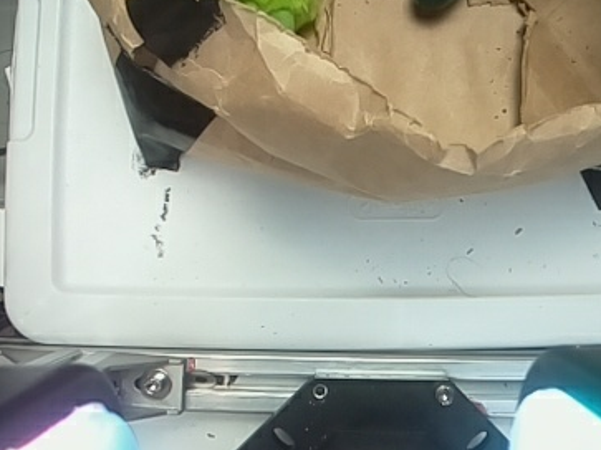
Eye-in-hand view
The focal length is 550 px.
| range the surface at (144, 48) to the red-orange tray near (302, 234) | Red-orange tray not found. |
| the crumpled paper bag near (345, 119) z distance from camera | 15.7 centimetres. |
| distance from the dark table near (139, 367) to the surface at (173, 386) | Dark table not visible. |
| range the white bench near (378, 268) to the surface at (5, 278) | 19.3 centimetres. |
